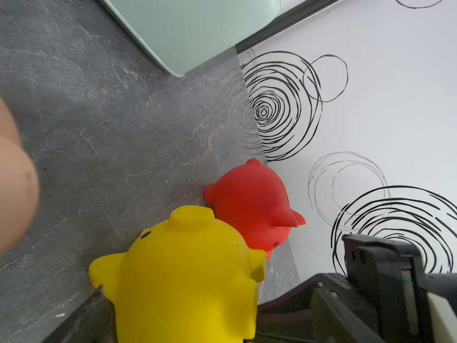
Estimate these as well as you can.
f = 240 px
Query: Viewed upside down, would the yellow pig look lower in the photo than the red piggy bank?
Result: no
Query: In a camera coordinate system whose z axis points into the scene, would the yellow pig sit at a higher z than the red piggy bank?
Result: no
